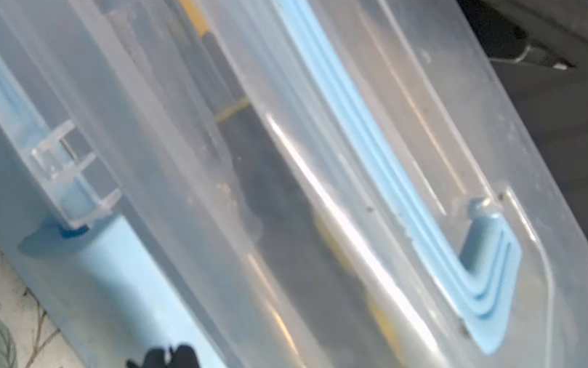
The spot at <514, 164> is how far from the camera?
Looks like 7.8 inches.
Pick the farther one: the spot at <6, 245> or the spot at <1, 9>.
It would be the spot at <6, 245>.
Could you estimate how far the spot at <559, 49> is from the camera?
Maybe 6.3 inches.
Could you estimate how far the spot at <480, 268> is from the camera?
Close to 5.9 inches.
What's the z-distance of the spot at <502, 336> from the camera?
5.8 inches or so.
